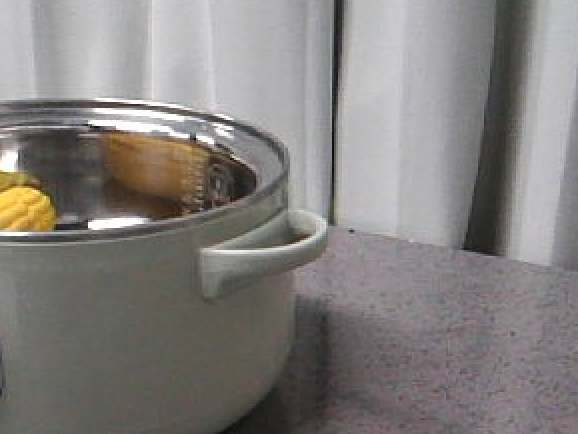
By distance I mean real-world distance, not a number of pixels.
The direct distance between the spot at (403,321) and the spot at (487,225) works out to 19.1 cm.
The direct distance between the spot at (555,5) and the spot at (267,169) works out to 30.2 cm.
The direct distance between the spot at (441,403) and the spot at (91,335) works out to 22.1 cm.
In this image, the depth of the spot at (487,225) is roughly 81.3 cm.
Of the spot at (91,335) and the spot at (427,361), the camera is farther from the spot at (427,361).
